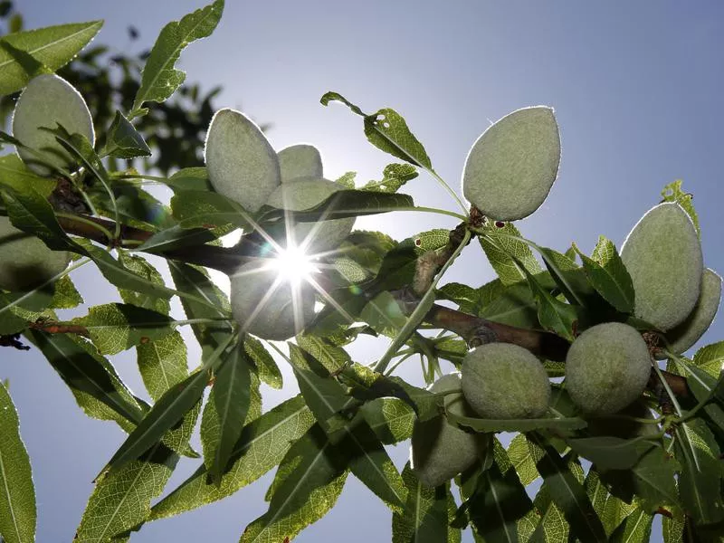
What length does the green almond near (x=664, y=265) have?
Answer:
0.039 m
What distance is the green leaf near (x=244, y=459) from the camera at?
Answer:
0.352 m
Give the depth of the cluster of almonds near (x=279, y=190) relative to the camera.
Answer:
0.314 m
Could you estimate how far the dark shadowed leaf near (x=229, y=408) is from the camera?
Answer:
0.329 m
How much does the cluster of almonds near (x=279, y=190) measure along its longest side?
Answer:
0.068 m
